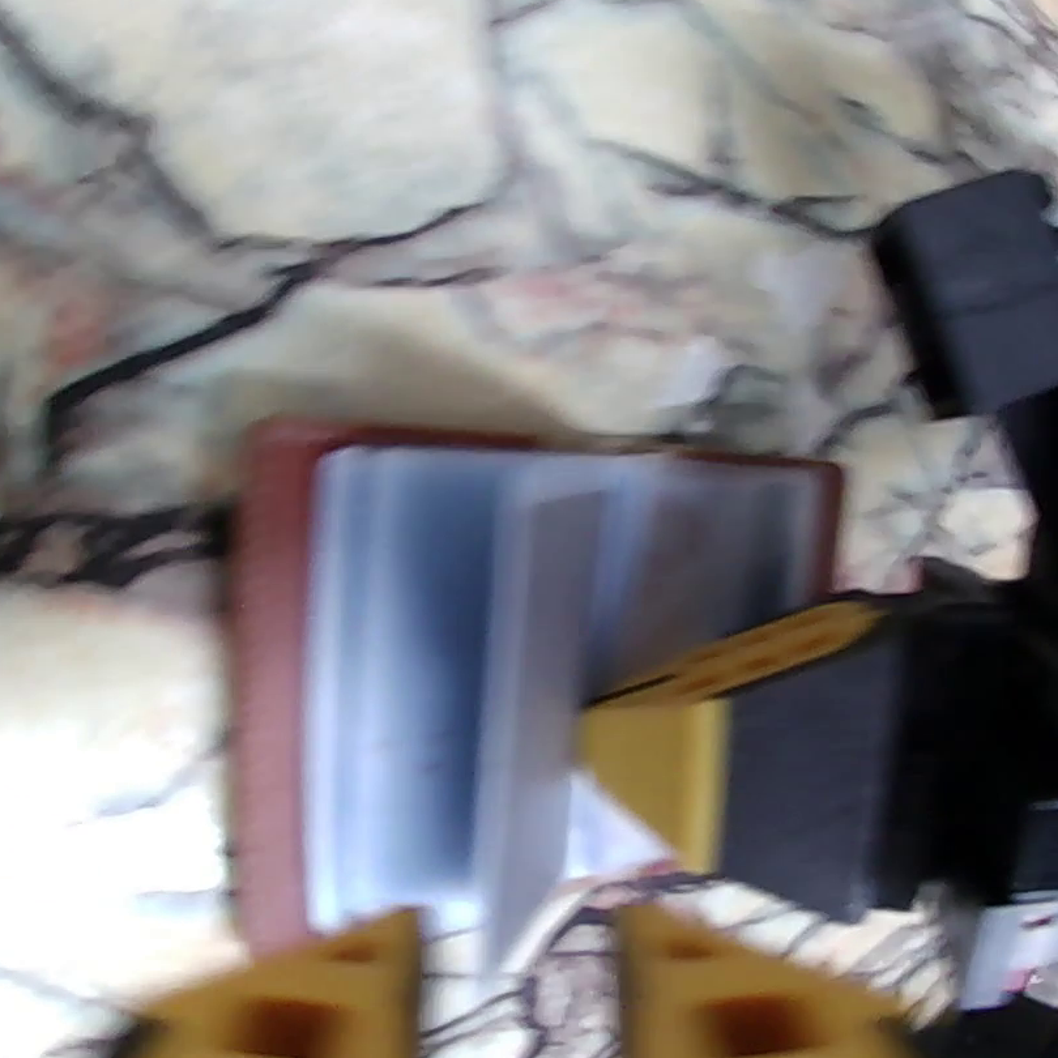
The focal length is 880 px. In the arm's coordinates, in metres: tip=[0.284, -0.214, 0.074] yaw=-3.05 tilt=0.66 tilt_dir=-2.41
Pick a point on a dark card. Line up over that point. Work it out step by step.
Dark card: at (713, 553)
Where the gripper would land: (288, 744)
Error right in the image ≈ 0.102 m
Error up in the image ≈ 0.025 m
Image right, in the arm's axes = (cos(yaw), sin(yaw)) = (cos(-3.05), sin(-3.05)) = (-0.996, -0.091)
Image up, in the arm's axes = (-sin(yaw), cos(yaw)) = (0.091, -0.996)
Move = error right × image right + error up × image up = 0.102 × (-0.996, -0.091) + 0.025 × (0.091, -0.996) = (-0.099, -0.034) m
Goal = tip + move = (0.284, -0.214) + (-0.099, -0.034) = (0.185, -0.248) m
Length of the move = √((-0.099)² + (-0.034)²) = 0.105 m
Lined up already (within 0.02 m)? 0.105 ≥ 0.02, so no
